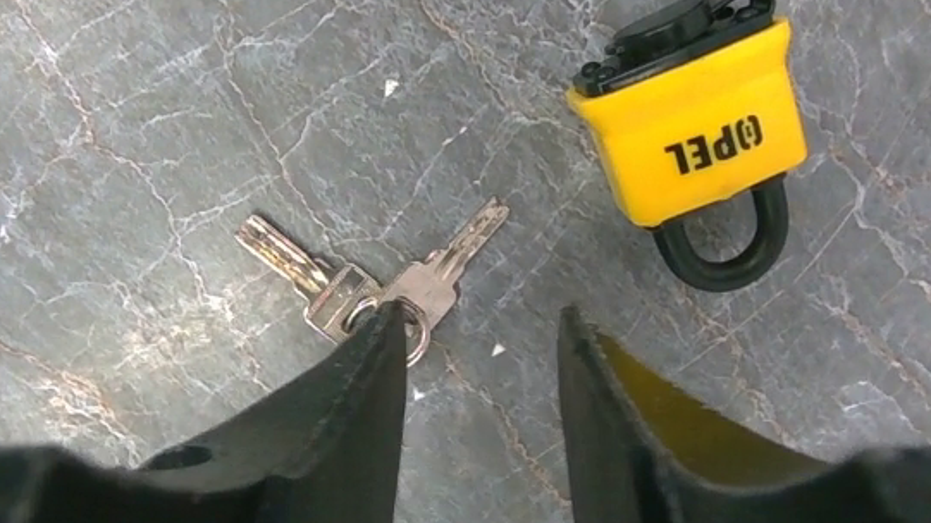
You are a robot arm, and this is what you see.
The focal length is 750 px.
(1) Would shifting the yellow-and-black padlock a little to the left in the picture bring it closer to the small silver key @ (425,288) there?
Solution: yes
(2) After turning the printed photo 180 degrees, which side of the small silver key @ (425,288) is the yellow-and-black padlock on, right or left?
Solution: left
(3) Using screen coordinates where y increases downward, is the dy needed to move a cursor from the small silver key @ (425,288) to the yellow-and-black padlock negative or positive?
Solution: negative
